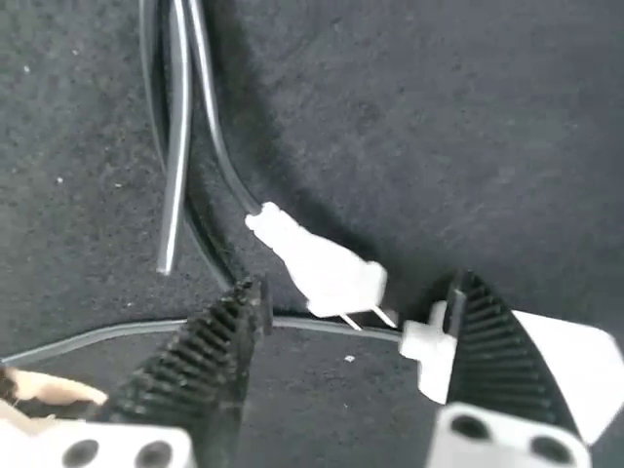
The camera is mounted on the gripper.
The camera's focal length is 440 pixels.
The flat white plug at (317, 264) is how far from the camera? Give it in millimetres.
125

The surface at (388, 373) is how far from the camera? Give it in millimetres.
155

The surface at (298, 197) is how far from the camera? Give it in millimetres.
125

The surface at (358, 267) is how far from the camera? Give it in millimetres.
127

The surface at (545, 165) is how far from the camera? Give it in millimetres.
113

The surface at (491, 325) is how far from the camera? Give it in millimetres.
102

